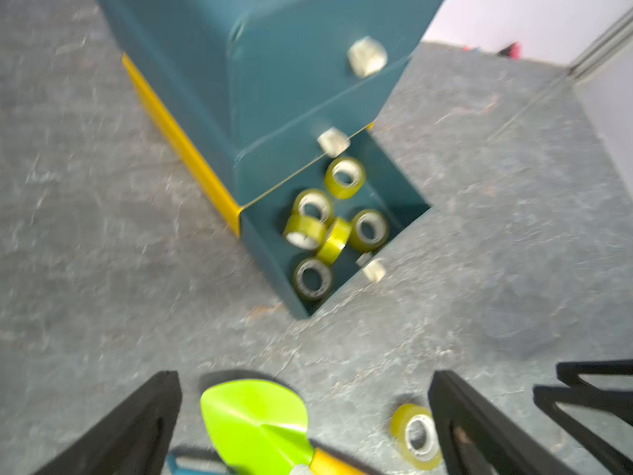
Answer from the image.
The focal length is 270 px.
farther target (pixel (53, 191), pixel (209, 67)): Pixel (53, 191).
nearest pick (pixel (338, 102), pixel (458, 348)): Pixel (338, 102).
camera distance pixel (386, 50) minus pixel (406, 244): -162 mm.
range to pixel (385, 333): 308 mm.
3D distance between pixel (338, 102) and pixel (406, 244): 211 mm.
